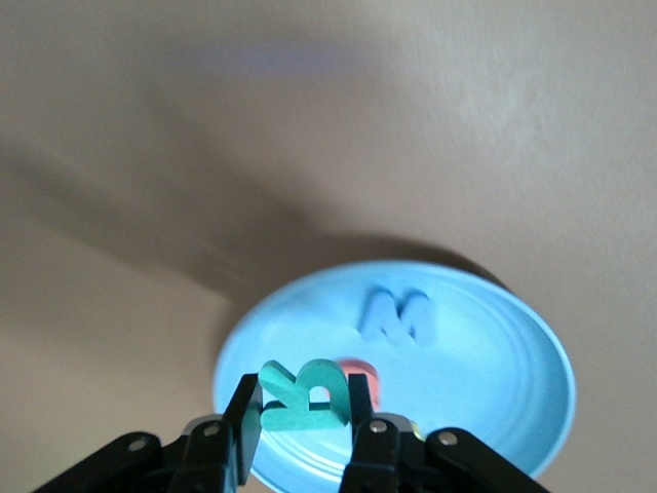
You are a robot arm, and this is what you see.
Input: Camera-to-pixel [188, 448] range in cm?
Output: It's 10.7 cm away.
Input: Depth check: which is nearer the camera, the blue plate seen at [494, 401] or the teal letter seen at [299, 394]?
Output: It looks like the teal letter is nearer.
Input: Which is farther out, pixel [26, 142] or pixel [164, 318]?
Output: The more distant is pixel [164, 318].
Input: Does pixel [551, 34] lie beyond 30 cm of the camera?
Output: No.
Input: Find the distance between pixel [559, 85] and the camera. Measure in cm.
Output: It's about 16.6 cm away.
